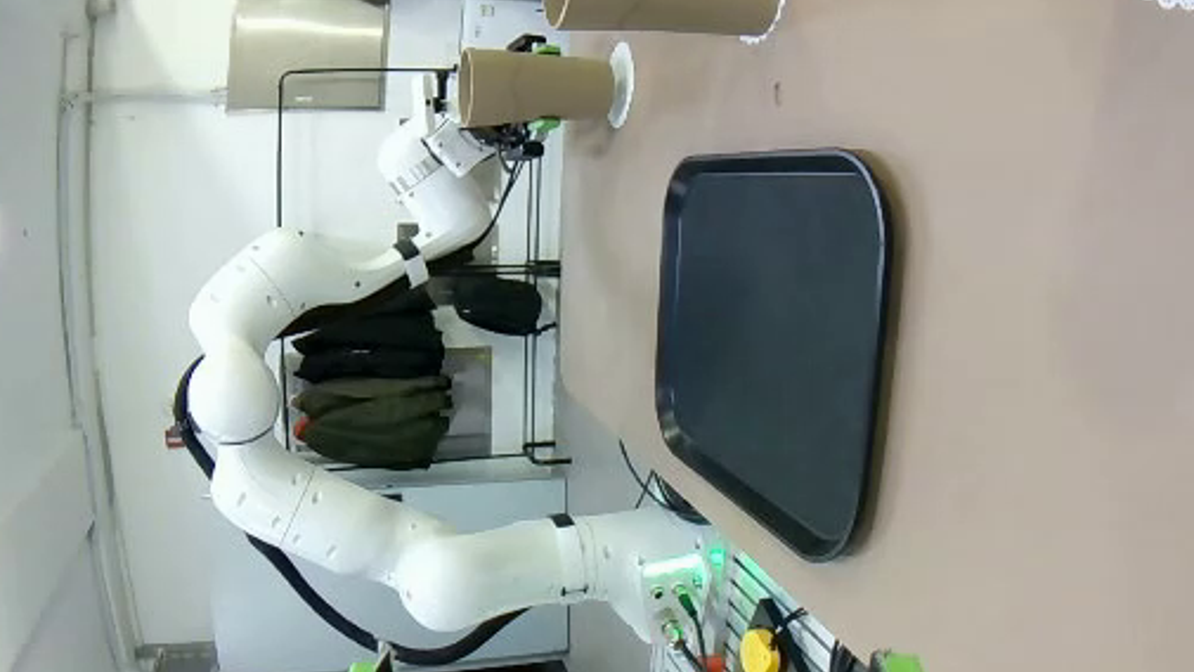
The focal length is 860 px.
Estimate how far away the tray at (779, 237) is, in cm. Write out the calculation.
True size ≈ 26.6 cm
Edges: (762, 524), (781, 153)
Size in pixels = sqrt((781 - 762)^2 + (524 - 153)^2) = 371 px
Depth = focal length * true size / size in pixels = 860 * 26.6 / 371 = 61.7 cm
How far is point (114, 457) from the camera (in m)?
4.03
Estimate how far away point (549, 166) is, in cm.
431.6
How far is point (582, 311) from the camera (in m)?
1.08
